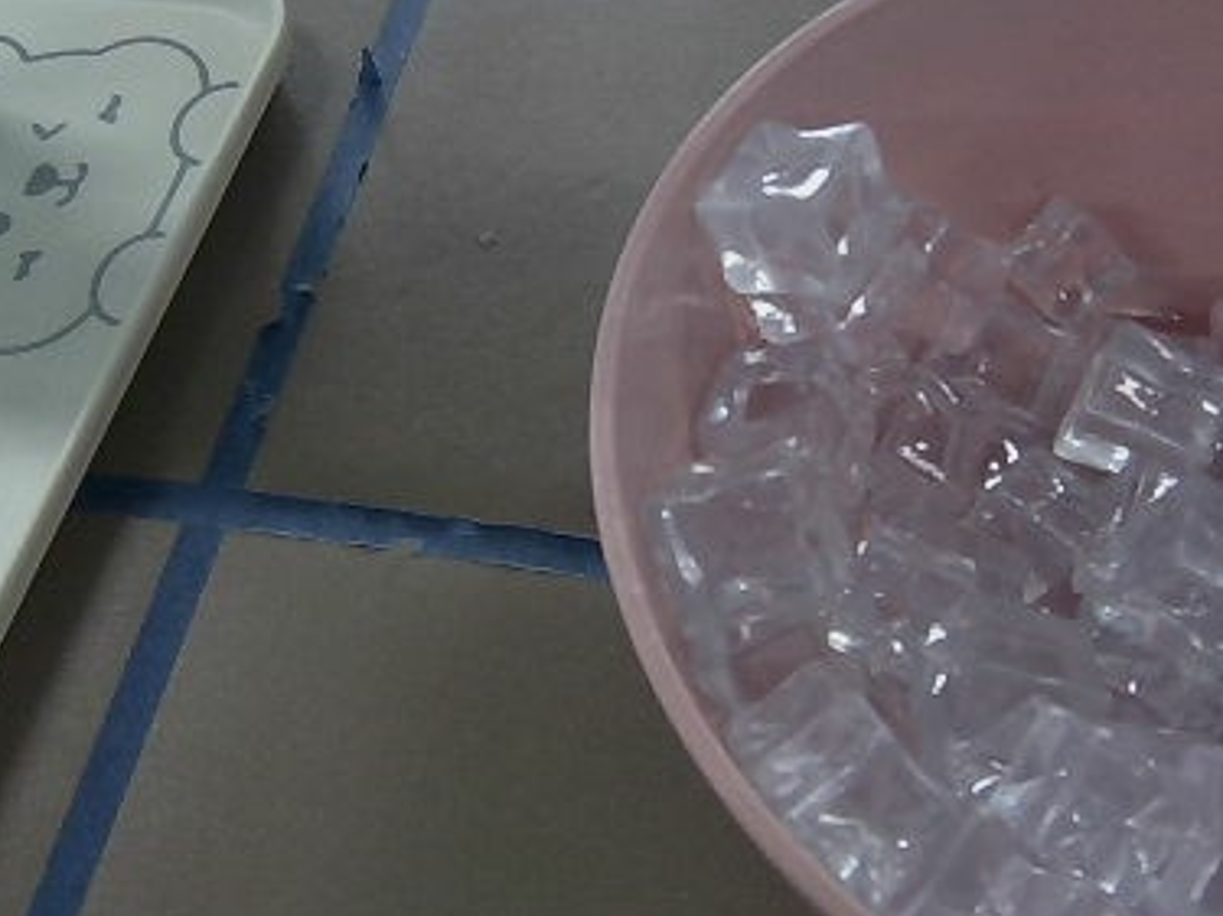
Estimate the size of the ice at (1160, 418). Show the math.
Actual size: about 2.4 cm
Opposite edges: (1083, 384), (1213, 443)
Size in pixels = sqrt((1213 - 1083)^2 + (443 - 384)^2) = 143 px
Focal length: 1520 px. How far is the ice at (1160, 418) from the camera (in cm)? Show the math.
Depth = focal length * actual size / size in pixels = 1520 * 2.4 / 143 = 25.5 cm
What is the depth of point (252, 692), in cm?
30.2
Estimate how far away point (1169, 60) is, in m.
0.27
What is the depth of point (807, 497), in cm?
23.8
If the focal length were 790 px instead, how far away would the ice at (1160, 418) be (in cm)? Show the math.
Depth = focal length * actual size / size in pixels = 790 * 2.4 / 143 = 13.3 cm
